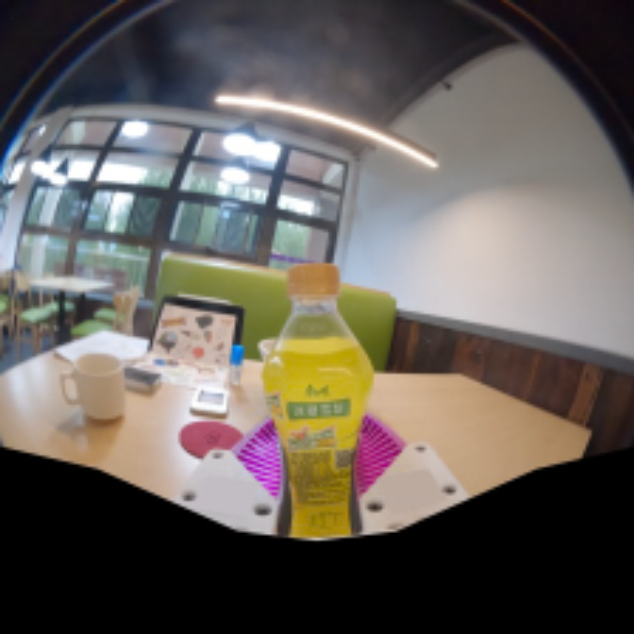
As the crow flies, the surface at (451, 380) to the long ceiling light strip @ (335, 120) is 1.3 m.
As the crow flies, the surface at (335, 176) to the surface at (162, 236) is 2.5 m.
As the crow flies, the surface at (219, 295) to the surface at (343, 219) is 2.4 m.
